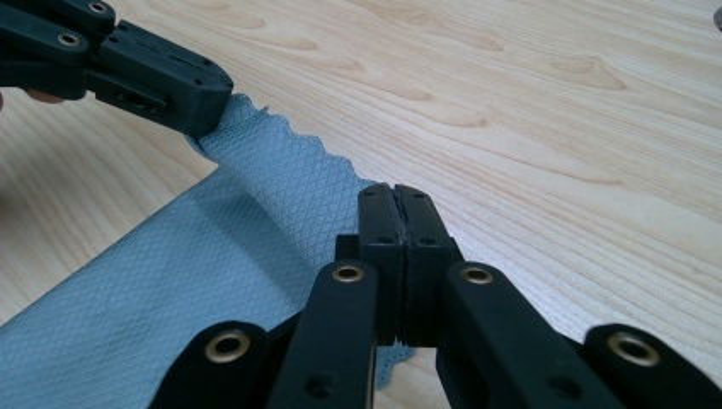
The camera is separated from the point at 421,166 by eighteen centimetres.
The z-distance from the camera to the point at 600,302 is fourteen centimetres.
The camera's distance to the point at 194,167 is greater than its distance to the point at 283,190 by eight centimetres.
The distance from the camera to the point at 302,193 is eleven centimetres.
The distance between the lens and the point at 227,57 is twenty-four centimetres.
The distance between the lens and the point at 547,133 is eighteen centimetres.
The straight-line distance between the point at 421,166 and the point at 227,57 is fifteen centimetres.
